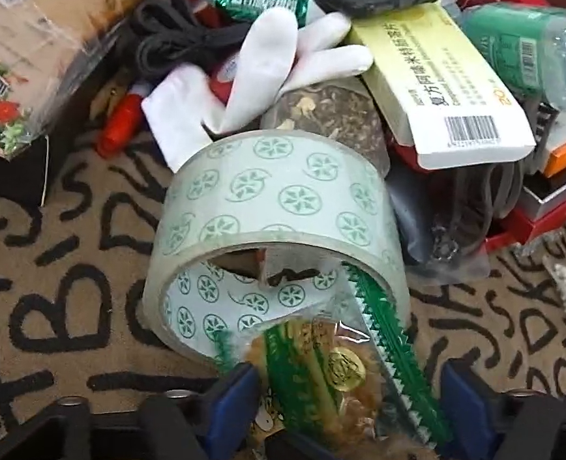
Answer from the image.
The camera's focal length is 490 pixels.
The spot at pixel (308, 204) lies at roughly 0.142 m from the camera.
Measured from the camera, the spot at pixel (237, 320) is 0.199 m away.
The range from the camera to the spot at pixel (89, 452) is 0.075 m.
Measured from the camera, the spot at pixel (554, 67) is 0.212 m away.
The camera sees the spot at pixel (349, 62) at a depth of 0.225 m.
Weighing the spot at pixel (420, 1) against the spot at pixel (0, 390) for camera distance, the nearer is the spot at pixel (0, 390).
